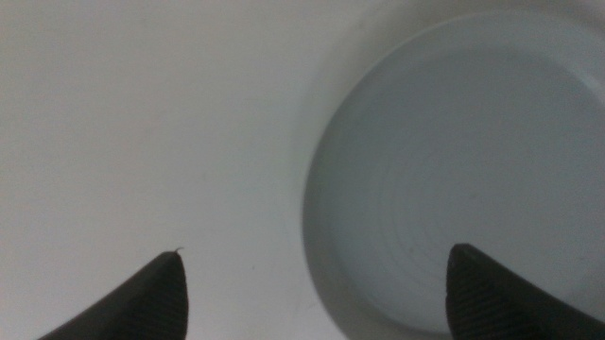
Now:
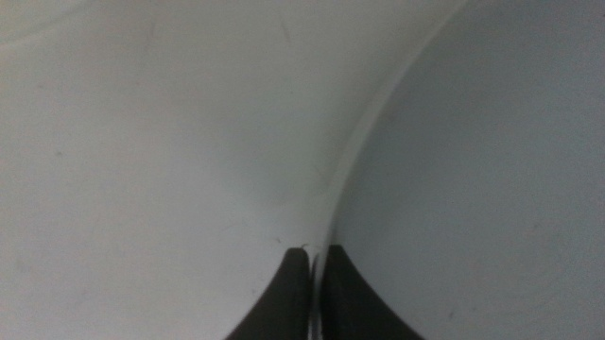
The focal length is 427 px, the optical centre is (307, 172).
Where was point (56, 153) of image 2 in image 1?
out of view
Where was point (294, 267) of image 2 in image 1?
on the gripper
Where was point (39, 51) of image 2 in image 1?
out of view
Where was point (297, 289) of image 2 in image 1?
on the gripper
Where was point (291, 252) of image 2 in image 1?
on the gripper
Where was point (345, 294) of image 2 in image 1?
on the gripper
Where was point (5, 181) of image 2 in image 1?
out of view
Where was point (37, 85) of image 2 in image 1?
out of view
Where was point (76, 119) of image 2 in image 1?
out of view
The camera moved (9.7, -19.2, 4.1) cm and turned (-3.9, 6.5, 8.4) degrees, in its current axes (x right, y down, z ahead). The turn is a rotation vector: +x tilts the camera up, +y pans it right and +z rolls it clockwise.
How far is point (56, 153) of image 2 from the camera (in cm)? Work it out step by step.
Match in image 1: out of view, so can't triangulate
Estimated depth ~ 12.6 cm
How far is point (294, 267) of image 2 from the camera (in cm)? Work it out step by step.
Match in image 1: it moves with the camera, so can't triangulate
Estimated depth ~ 10.2 cm
